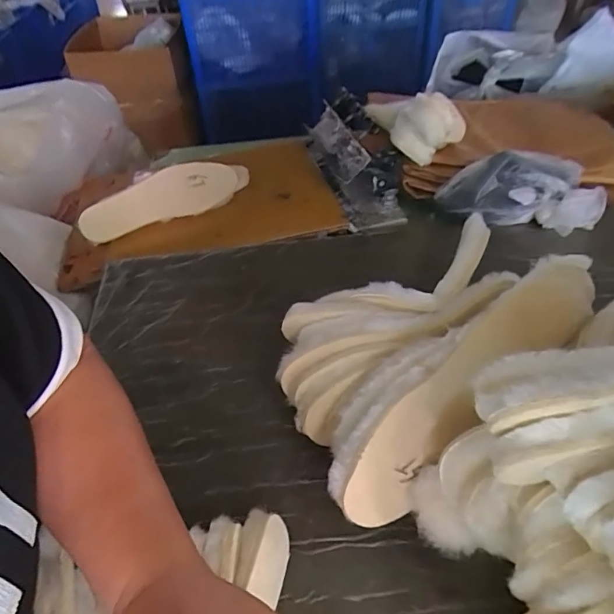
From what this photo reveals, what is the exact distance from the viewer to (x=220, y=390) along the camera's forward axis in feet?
1.823

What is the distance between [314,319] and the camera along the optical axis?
1.698 ft

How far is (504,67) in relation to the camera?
1243 mm

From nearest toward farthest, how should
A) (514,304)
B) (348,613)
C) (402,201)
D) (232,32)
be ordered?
(348,613) → (514,304) → (402,201) → (232,32)

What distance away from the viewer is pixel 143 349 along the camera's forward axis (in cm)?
59.7

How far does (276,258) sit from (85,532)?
48.5 centimetres

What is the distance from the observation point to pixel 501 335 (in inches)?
17.40

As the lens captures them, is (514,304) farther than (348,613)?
Yes

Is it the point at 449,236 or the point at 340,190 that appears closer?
the point at 449,236

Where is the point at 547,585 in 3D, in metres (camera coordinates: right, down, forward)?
(0.151, 0.175, 0.291)

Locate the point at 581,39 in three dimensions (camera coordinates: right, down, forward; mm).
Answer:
(659, -644, 1115)

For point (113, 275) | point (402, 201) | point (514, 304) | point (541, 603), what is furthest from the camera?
point (402, 201)

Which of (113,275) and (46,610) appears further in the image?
(113,275)

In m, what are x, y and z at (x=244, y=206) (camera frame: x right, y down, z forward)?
(-0.119, -0.191, 0.882)

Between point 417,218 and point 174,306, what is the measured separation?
43.5 cm

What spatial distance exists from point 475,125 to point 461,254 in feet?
1.750

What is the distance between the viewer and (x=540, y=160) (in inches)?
28.43

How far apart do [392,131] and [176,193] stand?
0.385m

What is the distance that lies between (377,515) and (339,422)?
0.277 feet

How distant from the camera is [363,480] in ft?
1.274

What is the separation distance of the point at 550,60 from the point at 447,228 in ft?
2.313

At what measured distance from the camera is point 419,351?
446mm

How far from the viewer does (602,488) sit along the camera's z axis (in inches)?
9.93
